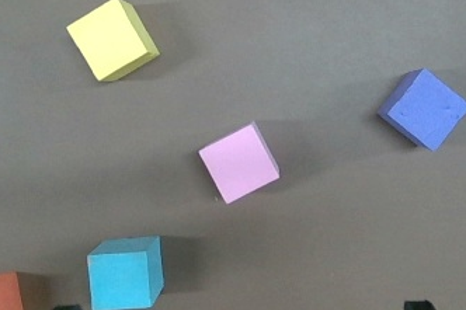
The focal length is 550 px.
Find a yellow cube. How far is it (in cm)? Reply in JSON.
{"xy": [111, 35], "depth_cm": 53.4}
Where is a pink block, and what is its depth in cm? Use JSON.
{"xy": [239, 159], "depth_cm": 53.5}
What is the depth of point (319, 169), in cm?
59.7
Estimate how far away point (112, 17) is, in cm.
53.3
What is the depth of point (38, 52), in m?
0.597
